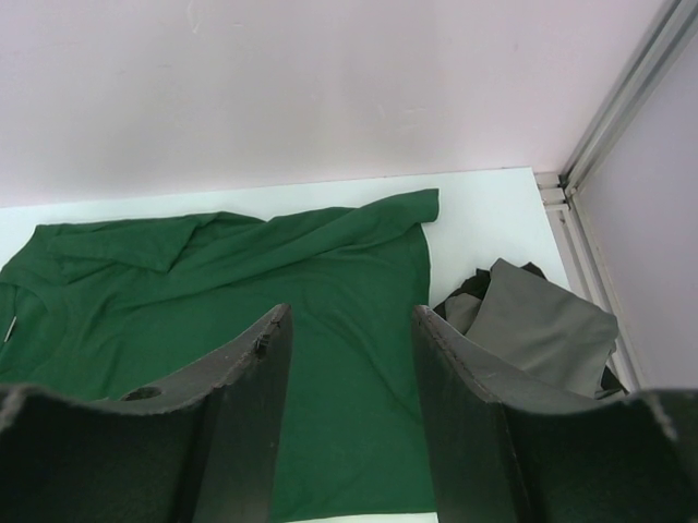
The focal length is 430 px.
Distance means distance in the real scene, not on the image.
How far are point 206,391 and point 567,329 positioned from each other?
483mm

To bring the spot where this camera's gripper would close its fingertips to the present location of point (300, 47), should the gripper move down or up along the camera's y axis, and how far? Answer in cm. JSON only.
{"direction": "up", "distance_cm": 25.0}

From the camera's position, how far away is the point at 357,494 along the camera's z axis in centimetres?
45.9

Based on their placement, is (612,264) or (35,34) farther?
(612,264)

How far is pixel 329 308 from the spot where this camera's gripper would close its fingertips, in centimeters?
40.7

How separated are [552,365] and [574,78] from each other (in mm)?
345

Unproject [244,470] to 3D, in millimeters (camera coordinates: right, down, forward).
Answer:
(-22, 42, 87)

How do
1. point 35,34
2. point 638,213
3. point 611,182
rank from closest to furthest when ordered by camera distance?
point 35,34 < point 638,213 < point 611,182

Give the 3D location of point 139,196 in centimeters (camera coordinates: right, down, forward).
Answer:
(-33.3, -10.5, 65.6)

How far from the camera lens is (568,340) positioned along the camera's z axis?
46.9 cm

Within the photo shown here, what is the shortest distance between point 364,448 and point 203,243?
353mm

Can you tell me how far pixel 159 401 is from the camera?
67 millimetres

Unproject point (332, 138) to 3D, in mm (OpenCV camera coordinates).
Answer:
(-30, -170, 577)

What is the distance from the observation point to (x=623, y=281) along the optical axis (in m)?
0.571

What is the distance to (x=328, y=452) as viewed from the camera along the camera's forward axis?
1.572ft

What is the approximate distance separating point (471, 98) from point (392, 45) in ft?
0.430

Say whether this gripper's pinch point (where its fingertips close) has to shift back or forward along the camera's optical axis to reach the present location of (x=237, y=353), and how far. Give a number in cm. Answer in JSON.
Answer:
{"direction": "back", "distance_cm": 5.1}

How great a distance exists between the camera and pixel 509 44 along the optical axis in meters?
0.467

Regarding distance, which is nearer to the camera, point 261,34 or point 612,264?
point 261,34

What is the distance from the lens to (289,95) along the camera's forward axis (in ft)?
1.675

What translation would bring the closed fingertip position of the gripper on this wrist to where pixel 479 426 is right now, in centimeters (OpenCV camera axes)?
(2.2, 1.0, -8.0)

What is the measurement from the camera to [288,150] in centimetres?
59.3

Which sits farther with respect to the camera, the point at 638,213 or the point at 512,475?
the point at 638,213

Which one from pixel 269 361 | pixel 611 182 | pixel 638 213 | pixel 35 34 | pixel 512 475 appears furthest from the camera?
pixel 611 182

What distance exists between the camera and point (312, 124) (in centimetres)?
55.3

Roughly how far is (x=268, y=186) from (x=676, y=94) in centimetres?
52.2

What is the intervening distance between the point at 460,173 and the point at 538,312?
0.862 feet
